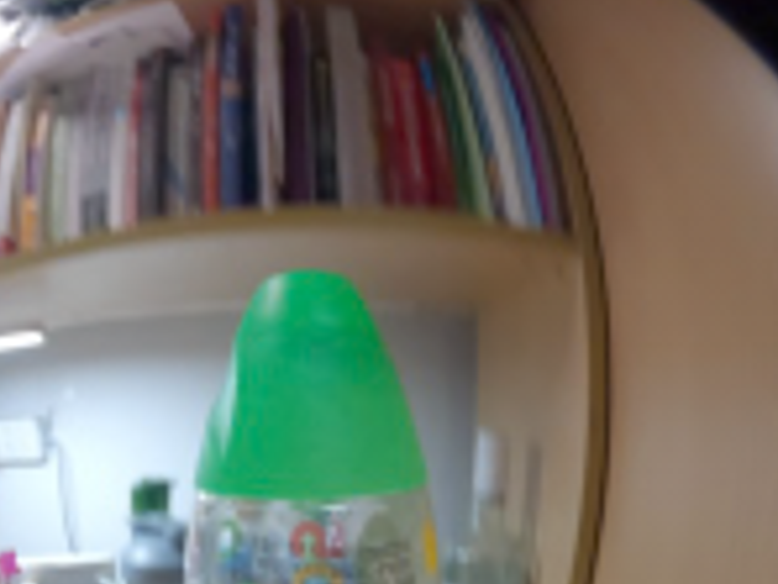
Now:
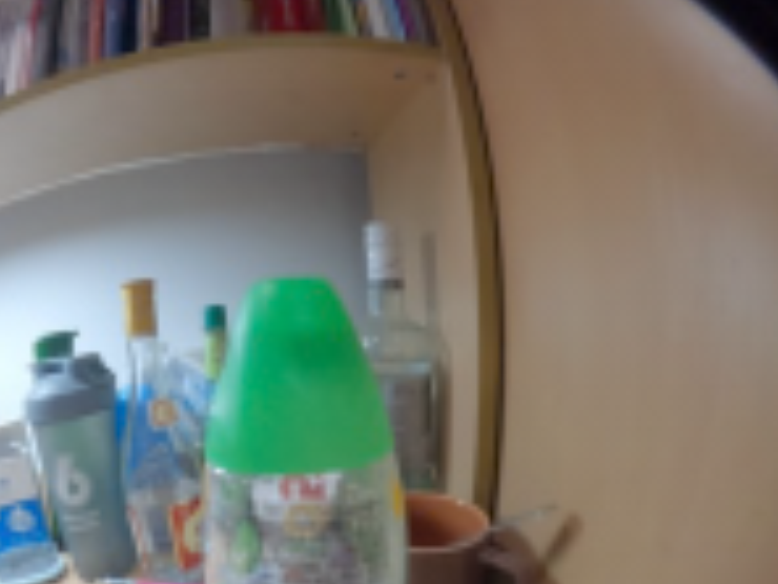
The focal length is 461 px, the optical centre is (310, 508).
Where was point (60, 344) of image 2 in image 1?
[159, 498]
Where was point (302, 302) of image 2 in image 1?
moved
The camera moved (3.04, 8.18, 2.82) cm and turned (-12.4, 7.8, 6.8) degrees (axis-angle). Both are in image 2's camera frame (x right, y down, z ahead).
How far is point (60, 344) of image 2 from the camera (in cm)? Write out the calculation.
Same point in image 1: (159, 498)
Lens distortion: too large to triangulate
Depth ≈ 41.8 cm
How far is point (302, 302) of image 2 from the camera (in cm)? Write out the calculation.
Same point in image 1: it moved, so can't triangulate
Depth ≈ 10.8 cm
